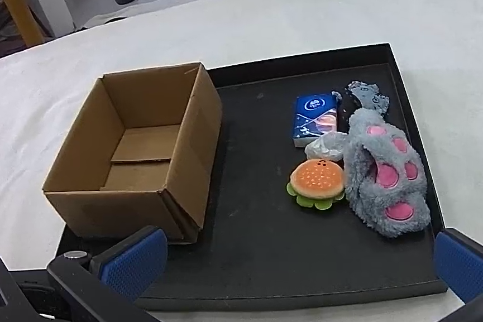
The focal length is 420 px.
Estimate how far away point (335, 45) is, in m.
0.66
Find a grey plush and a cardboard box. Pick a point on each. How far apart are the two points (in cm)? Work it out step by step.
Grey plush: pixel (363, 148), depth ~ 39.1 cm
Cardboard box: pixel (134, 163), depth ~ 50.2 cm
Gap across the image ~ 27.2 cm
Depth gap = 50.2 - 39.1 = 11.1 cm
Total distance = sqrt(gap across the image**2 + depth gap**2) = sqrt(27.2**2 + 11.1**2) = 29.4 cm
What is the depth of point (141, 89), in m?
0.51
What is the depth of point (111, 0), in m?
2.17
